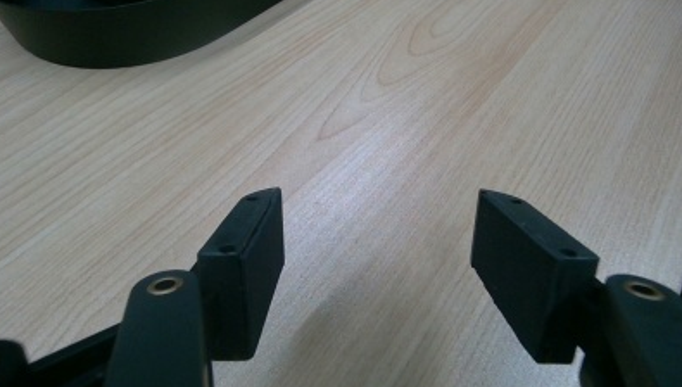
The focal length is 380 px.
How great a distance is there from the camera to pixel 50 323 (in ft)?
0.397

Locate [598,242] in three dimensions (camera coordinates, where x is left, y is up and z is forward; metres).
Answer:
(-0.094, -0.018, 0.135)

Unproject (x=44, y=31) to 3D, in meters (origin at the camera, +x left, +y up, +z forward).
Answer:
(0.144, 0.078, 0.182)

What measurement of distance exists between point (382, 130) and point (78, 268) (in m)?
0.129

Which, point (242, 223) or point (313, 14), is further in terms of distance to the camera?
point (313, 14)

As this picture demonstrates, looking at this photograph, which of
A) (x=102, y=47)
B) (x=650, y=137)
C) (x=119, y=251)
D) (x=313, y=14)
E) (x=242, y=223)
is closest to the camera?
(x=242, y=223)

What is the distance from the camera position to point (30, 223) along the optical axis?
14.3cm

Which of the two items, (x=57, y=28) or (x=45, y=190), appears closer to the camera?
(x=45, y=190)

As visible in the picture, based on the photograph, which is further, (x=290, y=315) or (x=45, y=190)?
(x=45, y=190)

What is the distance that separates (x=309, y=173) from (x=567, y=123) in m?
0.119

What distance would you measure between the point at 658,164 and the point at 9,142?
11.04 inches

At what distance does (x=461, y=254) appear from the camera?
5.23 inches

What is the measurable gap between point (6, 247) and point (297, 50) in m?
0.153

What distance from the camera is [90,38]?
0.595ft

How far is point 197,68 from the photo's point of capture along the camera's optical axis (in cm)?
19.5

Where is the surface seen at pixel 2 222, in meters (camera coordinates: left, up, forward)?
(0.129, -0.011, 0.143)

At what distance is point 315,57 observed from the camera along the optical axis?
0.198 meters

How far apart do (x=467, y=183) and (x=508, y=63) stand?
85 millimetres

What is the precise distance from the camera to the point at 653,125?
16.7 centimetres

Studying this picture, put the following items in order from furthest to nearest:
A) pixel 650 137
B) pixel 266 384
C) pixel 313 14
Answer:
pixel 313 14, pixel 650 137, pixel 266 384

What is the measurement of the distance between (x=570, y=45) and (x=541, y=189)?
0.105m

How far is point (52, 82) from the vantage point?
0.625 feet

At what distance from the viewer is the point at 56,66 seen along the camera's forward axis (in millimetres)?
198
